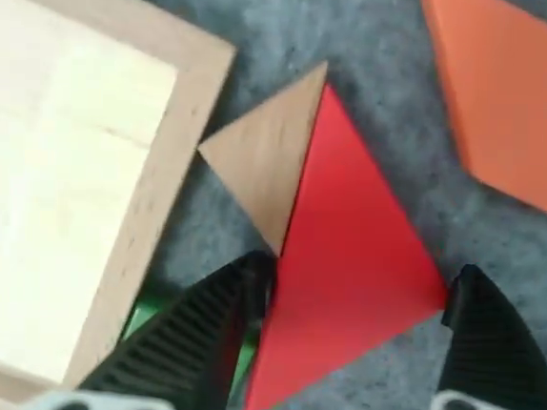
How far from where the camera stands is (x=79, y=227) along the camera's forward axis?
115 mm

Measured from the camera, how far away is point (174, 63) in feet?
0.315

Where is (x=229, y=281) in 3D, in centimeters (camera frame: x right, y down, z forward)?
(-1.1, 1.9, 10.8)

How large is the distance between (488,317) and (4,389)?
130 millimetres

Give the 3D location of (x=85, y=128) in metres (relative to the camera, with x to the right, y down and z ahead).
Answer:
(-0.046, -0.019, 0.106)

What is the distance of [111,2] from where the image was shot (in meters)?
0.091

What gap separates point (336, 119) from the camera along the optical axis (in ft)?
0.331

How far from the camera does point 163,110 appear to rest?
0.104 meters

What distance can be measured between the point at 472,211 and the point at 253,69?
0.067m

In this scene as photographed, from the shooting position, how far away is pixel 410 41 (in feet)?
0.327

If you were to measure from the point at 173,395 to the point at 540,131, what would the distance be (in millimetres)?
96

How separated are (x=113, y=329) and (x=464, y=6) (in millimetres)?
116

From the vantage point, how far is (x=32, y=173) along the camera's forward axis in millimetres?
110

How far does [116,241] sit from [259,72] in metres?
0.056

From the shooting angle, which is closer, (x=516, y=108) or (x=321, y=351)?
(x=516, y=108)

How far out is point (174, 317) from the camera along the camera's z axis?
9.7 cm

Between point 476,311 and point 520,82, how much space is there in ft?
0.170

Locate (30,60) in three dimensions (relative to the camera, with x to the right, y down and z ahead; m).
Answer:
(-0.056, -0.033, 0.100)

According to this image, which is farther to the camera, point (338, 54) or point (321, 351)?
point (321, 351)

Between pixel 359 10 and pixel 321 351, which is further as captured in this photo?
pixel 321 351

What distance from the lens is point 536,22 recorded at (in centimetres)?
9.0
